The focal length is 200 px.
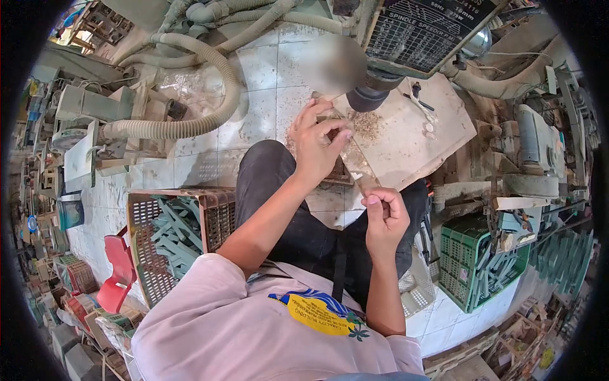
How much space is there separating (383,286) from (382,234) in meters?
0.117

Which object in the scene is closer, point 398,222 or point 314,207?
point 398,222

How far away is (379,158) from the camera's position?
1.193 ft

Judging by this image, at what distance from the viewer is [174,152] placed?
0.879 m

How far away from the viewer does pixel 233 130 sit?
2.814 feet

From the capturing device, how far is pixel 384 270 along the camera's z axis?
1.039 ft

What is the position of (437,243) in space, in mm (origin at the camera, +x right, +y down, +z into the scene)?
(691, 264, 847)

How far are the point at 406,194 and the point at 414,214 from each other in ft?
0.198

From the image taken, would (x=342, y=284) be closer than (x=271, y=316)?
No

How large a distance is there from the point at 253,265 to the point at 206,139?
2.520 feet

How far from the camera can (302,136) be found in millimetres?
325

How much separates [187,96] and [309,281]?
3.637 feet

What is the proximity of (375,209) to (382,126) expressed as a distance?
178 millimetres

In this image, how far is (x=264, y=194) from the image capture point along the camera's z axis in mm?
484

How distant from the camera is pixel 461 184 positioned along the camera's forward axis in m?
0.817

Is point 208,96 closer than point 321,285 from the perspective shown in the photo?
No

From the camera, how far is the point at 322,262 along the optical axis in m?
0.428

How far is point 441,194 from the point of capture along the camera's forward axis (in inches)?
30.52

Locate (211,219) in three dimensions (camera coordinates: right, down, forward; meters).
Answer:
(-0.317, 0.083, 0.592)

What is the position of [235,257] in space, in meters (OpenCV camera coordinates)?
(-0.135, 0.120, 0.338)

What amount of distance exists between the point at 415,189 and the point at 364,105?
337 mm

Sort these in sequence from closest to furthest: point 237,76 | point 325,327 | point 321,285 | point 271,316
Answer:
point 271,316 < point 325,327 < point 321,285 < point 237,76

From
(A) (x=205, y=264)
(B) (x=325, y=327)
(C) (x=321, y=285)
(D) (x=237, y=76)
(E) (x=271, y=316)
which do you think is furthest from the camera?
(D) (x=237, y=76)
